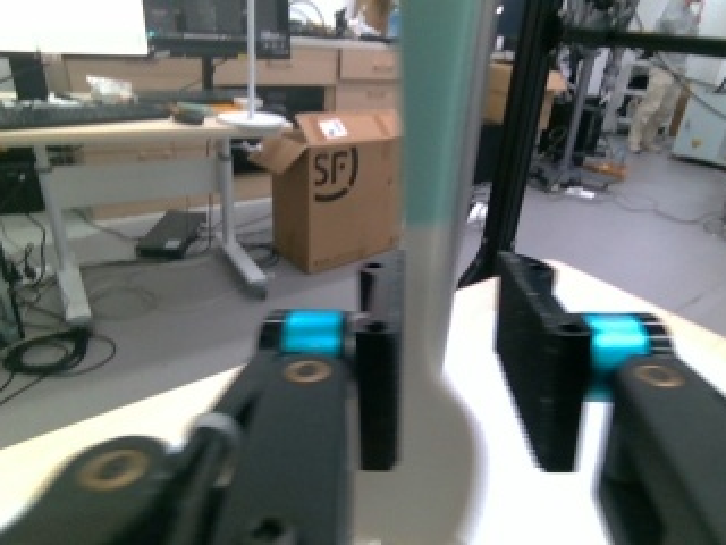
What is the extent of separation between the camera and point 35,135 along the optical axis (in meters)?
1.30

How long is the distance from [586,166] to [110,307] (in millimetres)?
3769

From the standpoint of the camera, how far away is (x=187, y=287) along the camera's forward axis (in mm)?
1943

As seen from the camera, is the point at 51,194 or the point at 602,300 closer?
the point at 602,300

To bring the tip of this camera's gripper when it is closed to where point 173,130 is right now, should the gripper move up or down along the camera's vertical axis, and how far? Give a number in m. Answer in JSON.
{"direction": "up", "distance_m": 0.404}

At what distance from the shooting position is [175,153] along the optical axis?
82.07 inches

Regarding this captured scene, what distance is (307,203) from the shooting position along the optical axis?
6.397 ft

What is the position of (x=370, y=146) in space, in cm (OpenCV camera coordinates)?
(3.6, -51.9, 203.3)

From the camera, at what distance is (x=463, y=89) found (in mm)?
88

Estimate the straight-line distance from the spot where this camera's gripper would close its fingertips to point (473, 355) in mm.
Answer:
459

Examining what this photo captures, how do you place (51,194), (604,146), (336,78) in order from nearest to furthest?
(51,194)
(336,78)
(604,146)

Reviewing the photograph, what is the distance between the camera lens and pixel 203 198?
8.594 ft

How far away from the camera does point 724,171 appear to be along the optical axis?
4573mm

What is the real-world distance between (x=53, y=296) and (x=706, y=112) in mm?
5614

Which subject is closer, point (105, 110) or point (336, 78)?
point (105, 110)

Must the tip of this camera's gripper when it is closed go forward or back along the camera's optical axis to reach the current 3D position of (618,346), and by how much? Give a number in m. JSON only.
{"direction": "back", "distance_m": 0.036}

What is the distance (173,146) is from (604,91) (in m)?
3.85

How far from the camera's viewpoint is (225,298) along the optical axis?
6.172 feet

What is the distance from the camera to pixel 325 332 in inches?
3.09

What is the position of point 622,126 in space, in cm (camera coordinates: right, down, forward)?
(275.0, -155.2, 498.2)

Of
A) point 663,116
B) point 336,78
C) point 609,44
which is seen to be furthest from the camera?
point 663,116

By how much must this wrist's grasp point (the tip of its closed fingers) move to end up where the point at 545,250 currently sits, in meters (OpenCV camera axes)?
(0.964, -0.124, 2.463)

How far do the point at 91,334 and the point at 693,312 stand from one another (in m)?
2.36

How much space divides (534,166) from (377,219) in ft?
7.23

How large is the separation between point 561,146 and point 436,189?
14.427ft

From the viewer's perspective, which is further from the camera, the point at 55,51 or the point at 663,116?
the point at 663,116

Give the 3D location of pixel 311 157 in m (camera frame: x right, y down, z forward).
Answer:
(-0.188, -0.430, 1.871)
